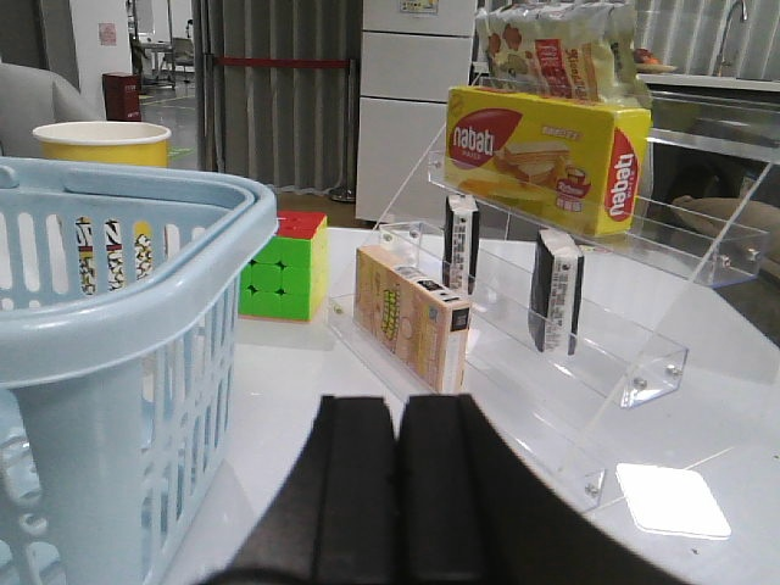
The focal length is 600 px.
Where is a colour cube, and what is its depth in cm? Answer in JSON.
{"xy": [285, 279], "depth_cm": 59.3}
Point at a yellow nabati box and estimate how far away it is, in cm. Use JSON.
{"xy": [556, 159], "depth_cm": 46.0}
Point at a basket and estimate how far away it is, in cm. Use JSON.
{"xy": [117, 377], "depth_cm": 21.0}
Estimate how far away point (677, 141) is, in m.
0.420
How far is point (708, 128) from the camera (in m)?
0.405
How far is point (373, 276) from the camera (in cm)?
55.4
